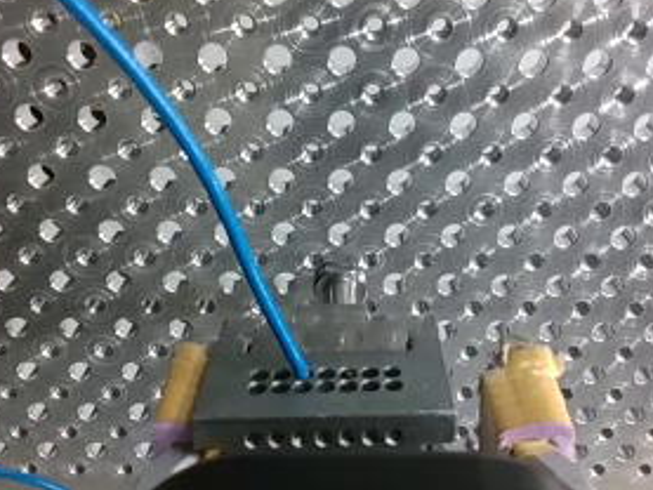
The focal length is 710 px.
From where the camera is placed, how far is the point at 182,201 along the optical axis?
0.247m

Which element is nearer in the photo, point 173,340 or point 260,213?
point 260,213

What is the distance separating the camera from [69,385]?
0.925 ft

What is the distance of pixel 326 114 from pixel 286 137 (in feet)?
0.051

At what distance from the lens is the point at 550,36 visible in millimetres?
220

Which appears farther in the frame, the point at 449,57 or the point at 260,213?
the point at 260,213

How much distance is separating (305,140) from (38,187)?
0.092 metres

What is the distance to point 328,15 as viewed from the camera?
21.9 centimetres

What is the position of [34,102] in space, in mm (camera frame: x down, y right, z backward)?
(-45, -93, -233)

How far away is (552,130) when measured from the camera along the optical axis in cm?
23.2

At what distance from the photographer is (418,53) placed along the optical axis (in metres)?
0.223

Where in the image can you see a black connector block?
(326, 411)

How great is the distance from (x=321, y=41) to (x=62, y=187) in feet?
0.330

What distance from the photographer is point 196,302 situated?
26.4cm

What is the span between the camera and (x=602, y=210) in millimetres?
245

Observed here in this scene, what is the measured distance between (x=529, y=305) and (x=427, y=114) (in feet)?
0.278

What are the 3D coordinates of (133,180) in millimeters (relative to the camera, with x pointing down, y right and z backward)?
(-22, -65, -244)

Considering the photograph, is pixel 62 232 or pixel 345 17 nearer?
pixel 345 17
